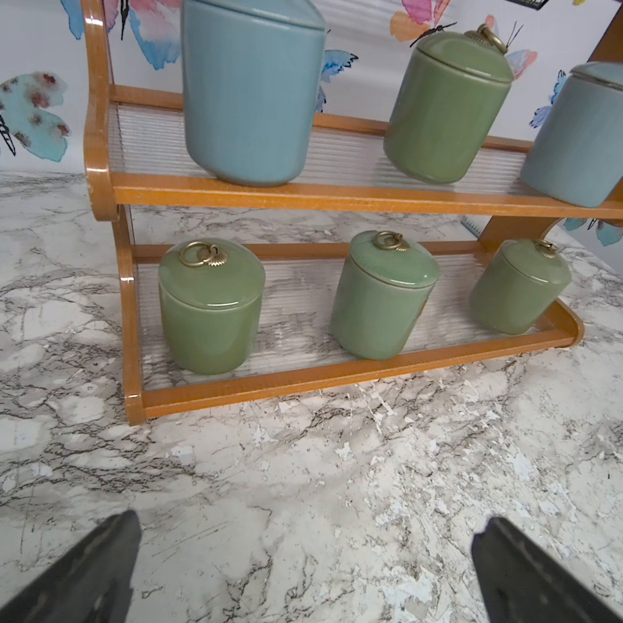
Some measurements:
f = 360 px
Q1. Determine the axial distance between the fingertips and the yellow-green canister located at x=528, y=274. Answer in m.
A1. Still 0.279 m.

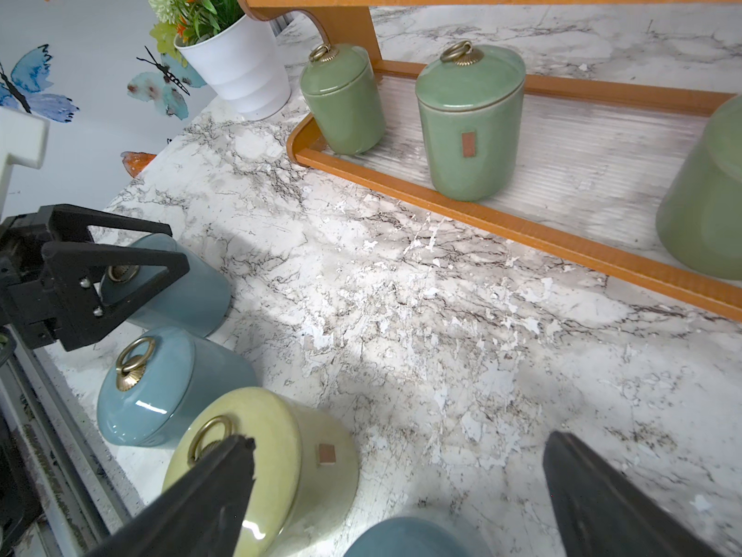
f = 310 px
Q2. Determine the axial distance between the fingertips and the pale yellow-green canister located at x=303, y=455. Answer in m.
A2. Still 0.039 m.

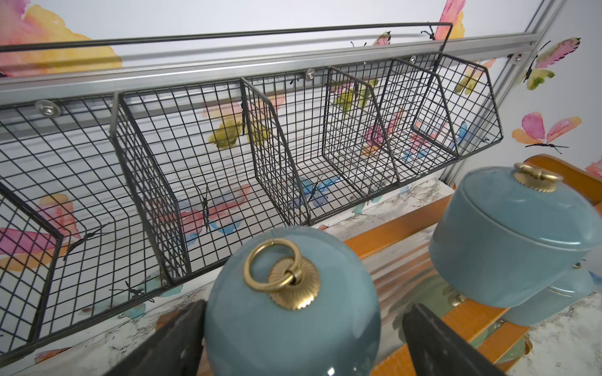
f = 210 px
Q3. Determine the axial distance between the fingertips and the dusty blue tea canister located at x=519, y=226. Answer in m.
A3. Still 0.040 m.

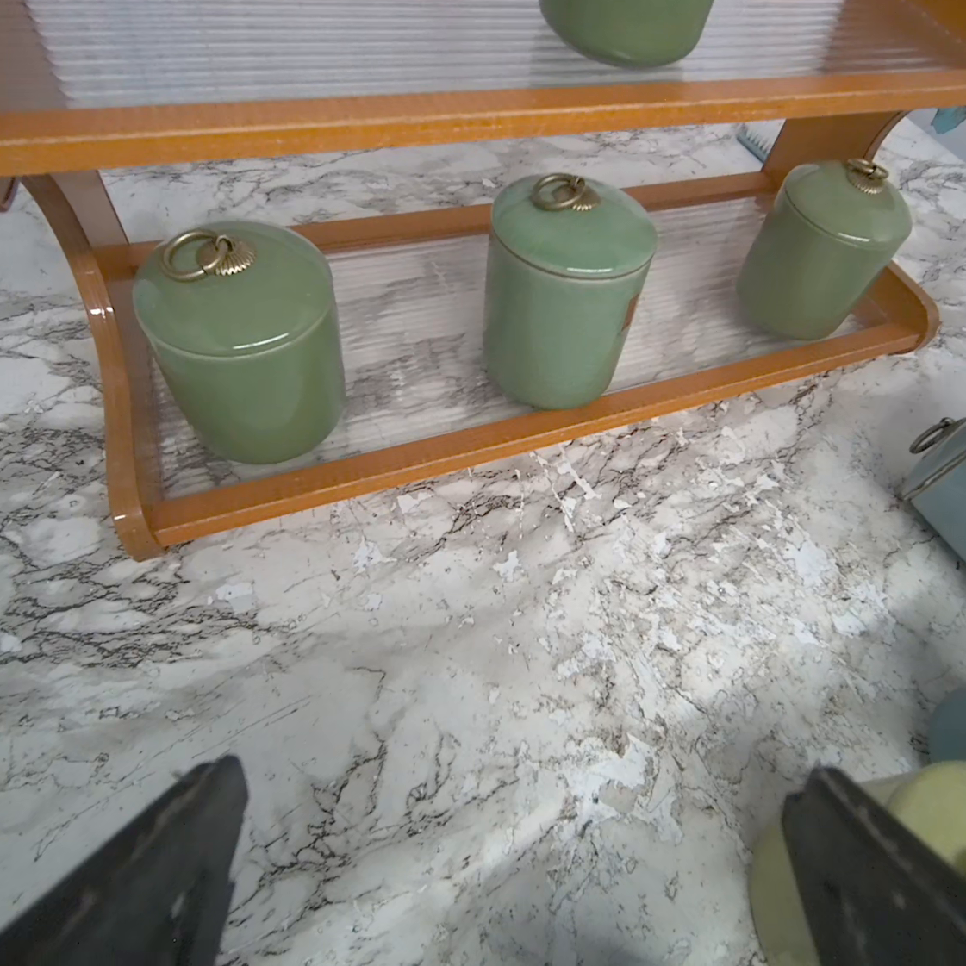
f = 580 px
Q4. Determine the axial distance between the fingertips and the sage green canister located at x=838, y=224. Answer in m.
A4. Still 0.278 m.

